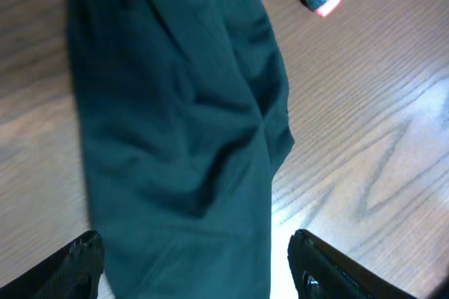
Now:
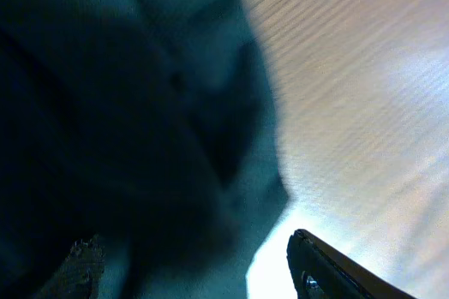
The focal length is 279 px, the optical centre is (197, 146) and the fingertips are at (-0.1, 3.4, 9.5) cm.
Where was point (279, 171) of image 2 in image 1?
[288, 125]
